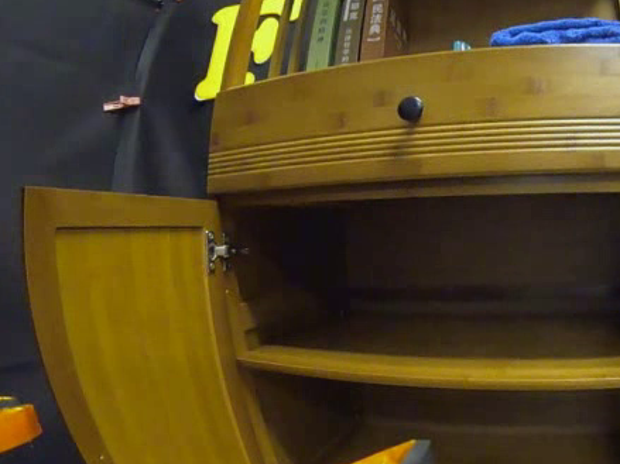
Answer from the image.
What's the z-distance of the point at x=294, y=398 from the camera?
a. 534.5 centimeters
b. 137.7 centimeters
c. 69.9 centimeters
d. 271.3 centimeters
c
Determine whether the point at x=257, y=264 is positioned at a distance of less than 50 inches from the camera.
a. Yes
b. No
a
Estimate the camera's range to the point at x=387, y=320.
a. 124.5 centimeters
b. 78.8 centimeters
b
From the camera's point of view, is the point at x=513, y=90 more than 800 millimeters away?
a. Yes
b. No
b
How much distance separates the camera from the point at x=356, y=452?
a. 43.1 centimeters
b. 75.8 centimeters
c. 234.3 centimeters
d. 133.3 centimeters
b
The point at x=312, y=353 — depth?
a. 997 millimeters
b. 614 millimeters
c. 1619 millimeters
b
